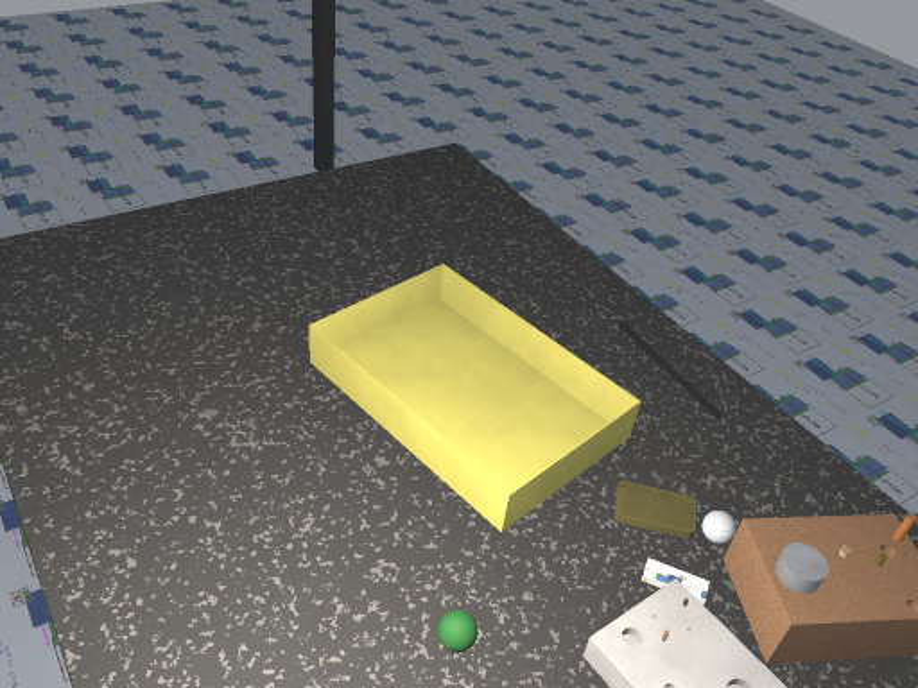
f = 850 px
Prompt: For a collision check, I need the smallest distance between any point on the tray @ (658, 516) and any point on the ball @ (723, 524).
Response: 0.8 cm

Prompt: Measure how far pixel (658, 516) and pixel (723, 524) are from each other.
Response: 8.0 cm

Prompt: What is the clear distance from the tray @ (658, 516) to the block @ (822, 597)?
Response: 4.4 cm

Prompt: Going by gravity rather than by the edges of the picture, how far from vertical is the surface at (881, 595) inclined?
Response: 90 degrees

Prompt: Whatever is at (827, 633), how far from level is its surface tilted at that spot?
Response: 90 degrees

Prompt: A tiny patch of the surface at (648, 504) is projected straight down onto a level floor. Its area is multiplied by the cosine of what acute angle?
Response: 0 degrees

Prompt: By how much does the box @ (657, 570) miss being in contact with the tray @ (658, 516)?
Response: 5.0 cm

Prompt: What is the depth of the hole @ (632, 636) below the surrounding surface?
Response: 1.3 cm

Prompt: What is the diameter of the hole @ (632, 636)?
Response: 2.2 cm

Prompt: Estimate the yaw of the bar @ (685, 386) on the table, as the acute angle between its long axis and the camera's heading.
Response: 35 degrees

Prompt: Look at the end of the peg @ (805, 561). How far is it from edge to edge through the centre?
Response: 4.9 cm

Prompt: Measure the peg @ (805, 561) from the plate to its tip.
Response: 2.4 cm

